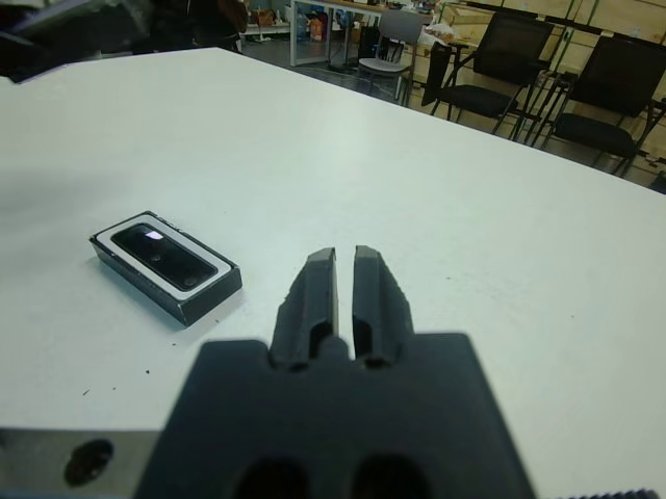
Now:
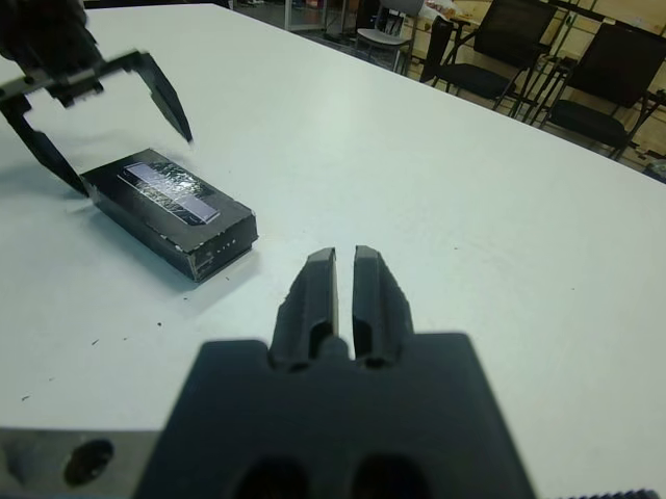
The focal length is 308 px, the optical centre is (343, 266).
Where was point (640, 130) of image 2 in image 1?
[648, 138]
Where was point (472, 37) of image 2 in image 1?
[471, 59]
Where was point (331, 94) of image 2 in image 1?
[328, 127]
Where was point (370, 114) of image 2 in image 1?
[366, 145]
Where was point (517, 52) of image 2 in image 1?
[517, 70]
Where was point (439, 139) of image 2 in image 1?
[435, 166]
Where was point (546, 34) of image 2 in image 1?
[545, 51]
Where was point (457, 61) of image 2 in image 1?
[457, 83]
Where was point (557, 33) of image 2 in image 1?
[555, 49]
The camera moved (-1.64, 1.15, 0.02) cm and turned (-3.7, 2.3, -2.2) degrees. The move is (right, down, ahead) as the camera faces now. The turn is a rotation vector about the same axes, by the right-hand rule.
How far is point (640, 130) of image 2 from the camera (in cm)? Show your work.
Match in image 1: (648, 138)
Lens distortion: too large to triangulate
Depth ~ 226.3 cm
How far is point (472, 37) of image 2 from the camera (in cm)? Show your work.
Match in image 1: (471, 59)
Lens distortion: small
With the camera's turn undone = (471, 59) rotated by (3.7, -2.3, 2.2) degrees = (471, 38)
Parallax in x = 471 - 472 = -1 px, too small to triangulate
Depth ~ 234.3 cm
